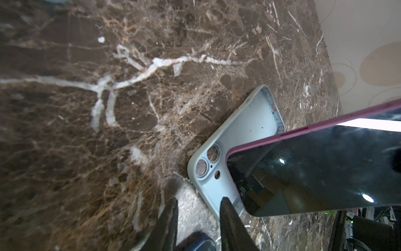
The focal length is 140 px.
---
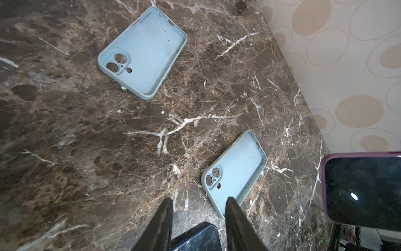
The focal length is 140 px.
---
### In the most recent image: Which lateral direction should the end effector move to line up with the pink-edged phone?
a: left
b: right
b

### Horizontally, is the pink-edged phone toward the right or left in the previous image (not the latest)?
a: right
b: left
a

